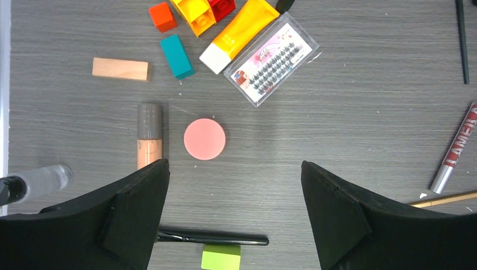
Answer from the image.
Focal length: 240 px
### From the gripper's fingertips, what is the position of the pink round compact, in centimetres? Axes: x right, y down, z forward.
[-4.2, -2.0, 17.0]

